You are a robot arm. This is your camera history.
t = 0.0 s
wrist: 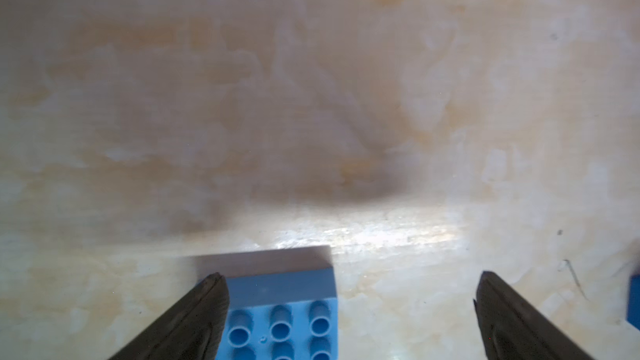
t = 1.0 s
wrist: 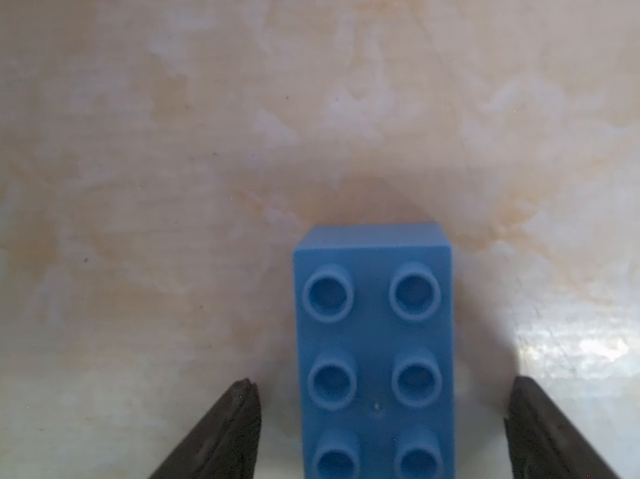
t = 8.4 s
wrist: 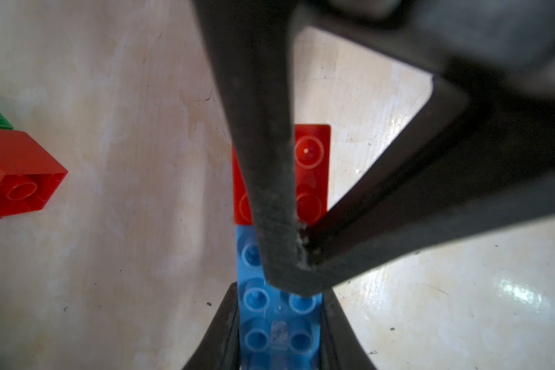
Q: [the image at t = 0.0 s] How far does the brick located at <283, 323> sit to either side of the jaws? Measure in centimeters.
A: Probably 2.7 centimeters to the left.
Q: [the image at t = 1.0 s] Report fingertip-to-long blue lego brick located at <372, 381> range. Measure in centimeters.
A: About 2.3 centimeters.
